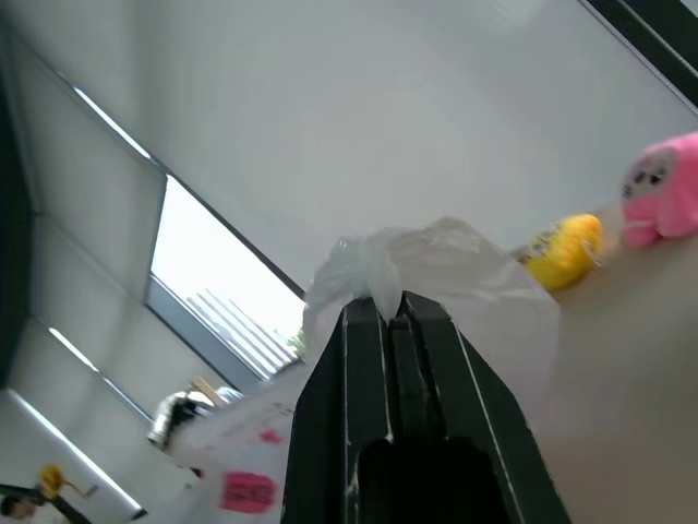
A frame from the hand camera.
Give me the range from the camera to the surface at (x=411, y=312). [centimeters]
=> 8.1 centimeters.
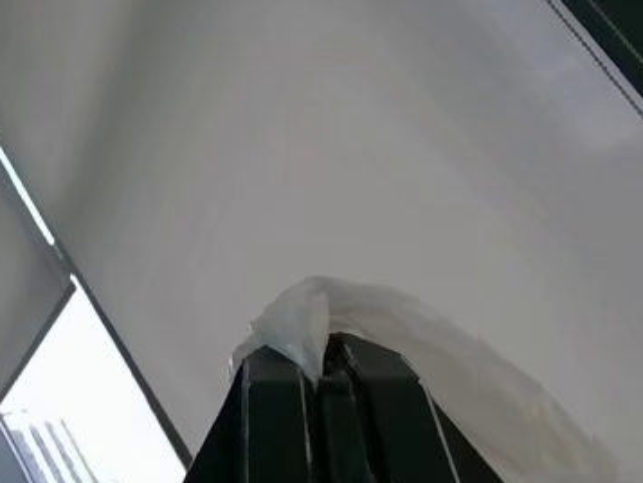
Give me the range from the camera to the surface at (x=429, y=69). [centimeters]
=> 81.4 centimeters.
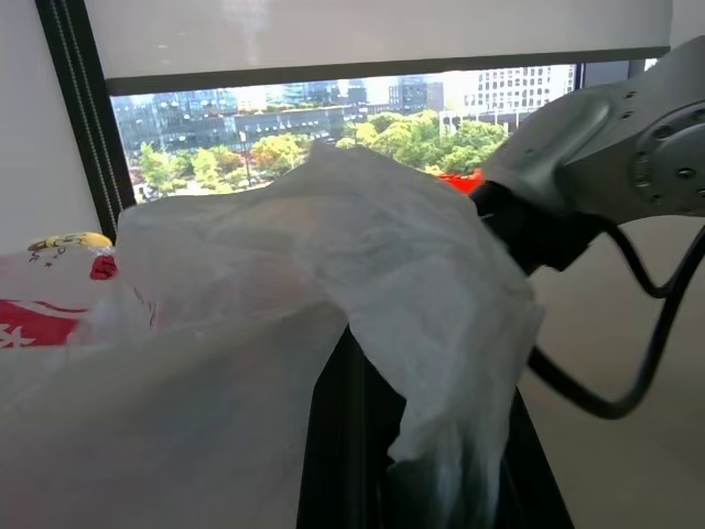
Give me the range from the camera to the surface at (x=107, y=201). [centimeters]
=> 65.4 centimeters.
